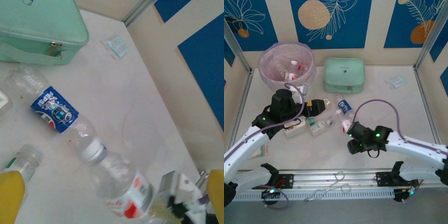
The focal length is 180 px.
lateral correction for the mint green zip case at (18,28) ... left
forward gap from fingertips along the approach axis to the mint green zip case at (18,28) ... 27.8 cm
